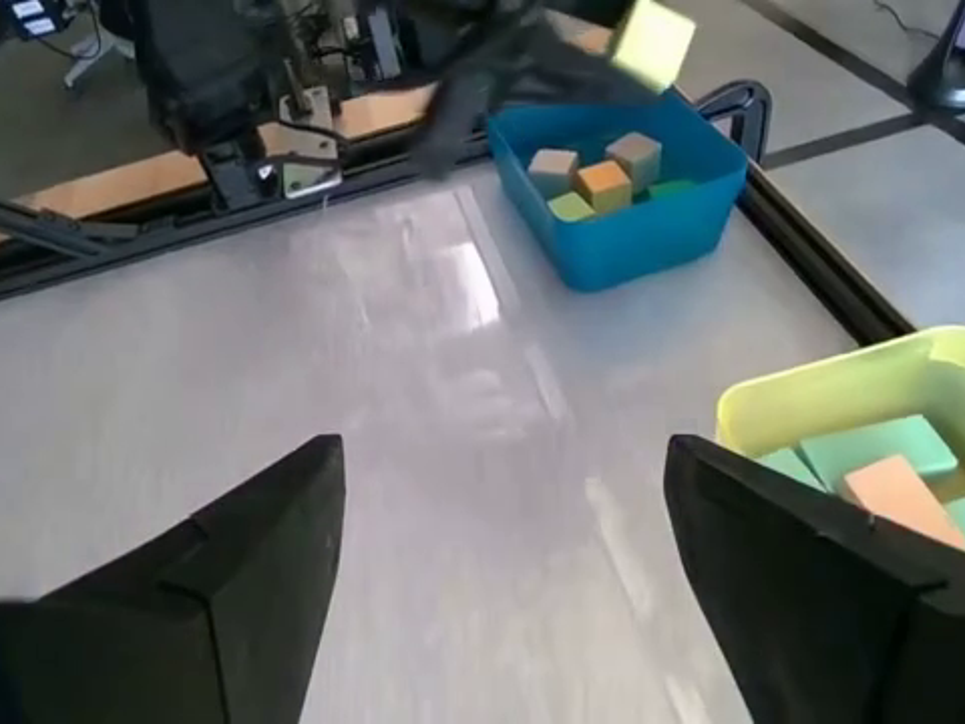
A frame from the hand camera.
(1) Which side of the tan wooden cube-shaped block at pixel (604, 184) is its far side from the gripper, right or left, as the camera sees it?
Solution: right
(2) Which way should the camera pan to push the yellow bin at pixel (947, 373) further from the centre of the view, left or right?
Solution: left
